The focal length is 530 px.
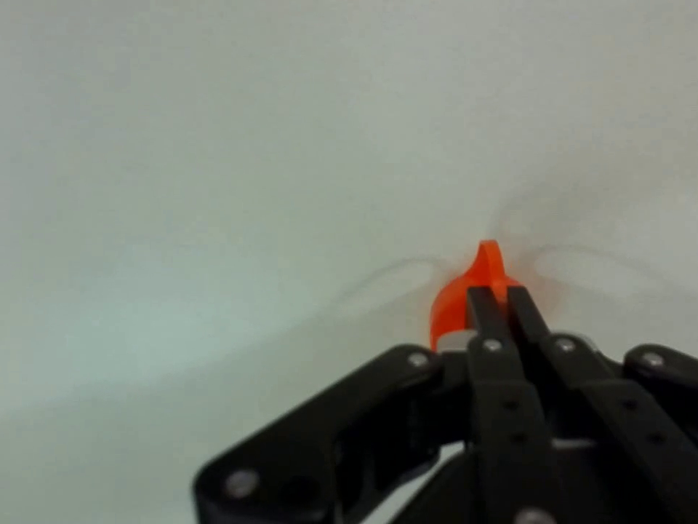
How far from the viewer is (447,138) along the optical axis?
189 mm

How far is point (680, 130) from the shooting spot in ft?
0.58

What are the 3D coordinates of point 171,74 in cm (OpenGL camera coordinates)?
(-6.1, 6.5, -19.2)

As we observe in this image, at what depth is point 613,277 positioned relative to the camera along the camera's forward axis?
20.0 cm

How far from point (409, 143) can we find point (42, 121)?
13.2 centimetres

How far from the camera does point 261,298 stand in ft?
0.72

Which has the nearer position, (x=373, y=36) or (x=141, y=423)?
(x=373, y=36)

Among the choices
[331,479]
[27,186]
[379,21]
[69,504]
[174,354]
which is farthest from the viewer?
[69,504]

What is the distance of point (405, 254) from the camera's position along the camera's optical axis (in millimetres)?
206

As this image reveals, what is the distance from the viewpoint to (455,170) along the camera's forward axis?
7.57 inches

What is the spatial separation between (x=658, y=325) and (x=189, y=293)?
190mm

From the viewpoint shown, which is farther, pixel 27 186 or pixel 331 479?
pixel 27 186

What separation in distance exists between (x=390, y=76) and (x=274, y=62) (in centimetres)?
4.0

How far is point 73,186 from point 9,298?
60 millimetres

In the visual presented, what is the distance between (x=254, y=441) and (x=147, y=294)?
0.14 m

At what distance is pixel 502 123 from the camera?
185 millimetres

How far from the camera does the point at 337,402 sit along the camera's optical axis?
105 millimetres

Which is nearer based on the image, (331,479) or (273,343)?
(331,479)

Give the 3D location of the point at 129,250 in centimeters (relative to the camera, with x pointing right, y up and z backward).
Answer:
(-8.5, 0.4, -21.8)

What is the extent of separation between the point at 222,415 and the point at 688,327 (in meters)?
0.20

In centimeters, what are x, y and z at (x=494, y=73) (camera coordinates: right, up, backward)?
(5.0, 6.5, -17.9)

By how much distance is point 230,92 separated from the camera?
0.19m

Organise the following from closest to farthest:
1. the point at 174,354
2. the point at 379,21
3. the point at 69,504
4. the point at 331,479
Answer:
1. the point at 331,479
2. the point at 379,21
3. the point at 174,354
4. the point at 69,504
